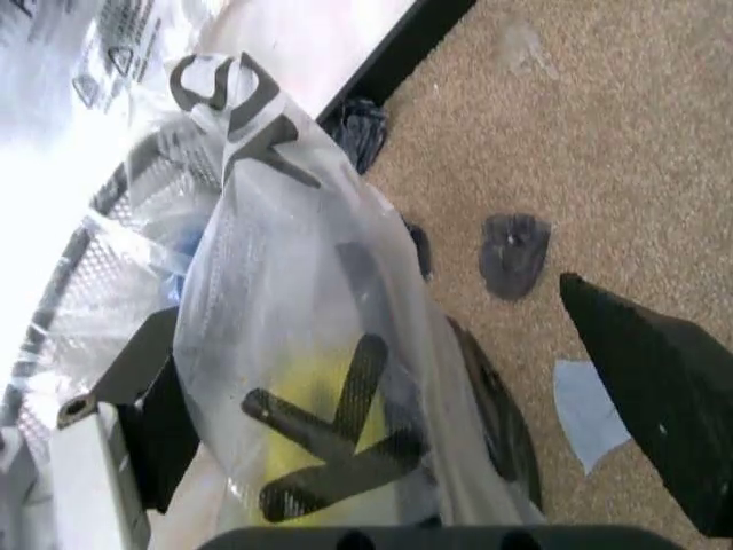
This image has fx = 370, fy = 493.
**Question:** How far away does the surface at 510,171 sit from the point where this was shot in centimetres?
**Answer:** ~35.0cm

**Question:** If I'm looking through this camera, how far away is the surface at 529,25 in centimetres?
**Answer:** ~36.5cm

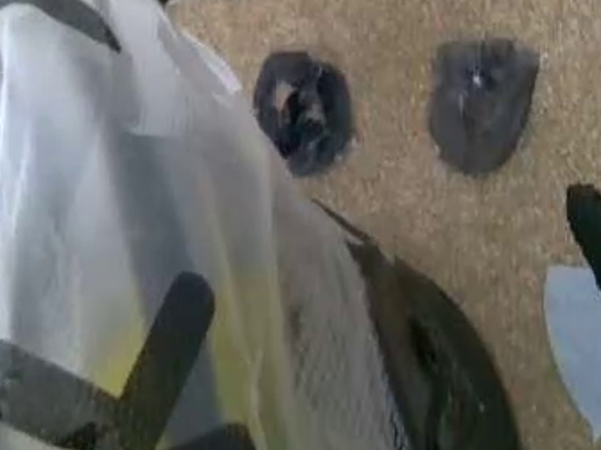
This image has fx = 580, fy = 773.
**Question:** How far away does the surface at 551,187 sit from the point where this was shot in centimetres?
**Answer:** ~31.3cm

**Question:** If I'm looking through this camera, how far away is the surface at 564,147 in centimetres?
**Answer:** ~31.2cm

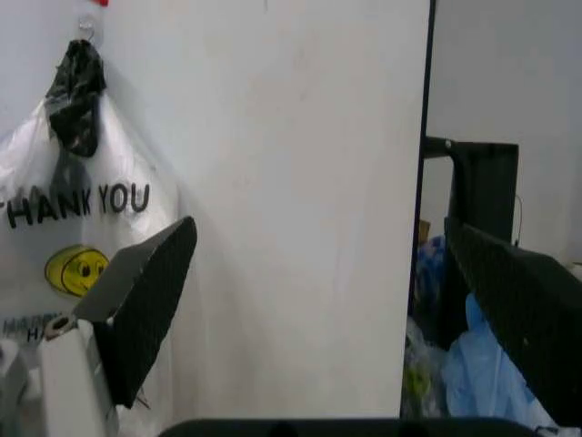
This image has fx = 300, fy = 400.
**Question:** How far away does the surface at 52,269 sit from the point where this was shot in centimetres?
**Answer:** ~43.7cm

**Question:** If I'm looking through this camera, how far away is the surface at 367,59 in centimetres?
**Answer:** ~44.5cm

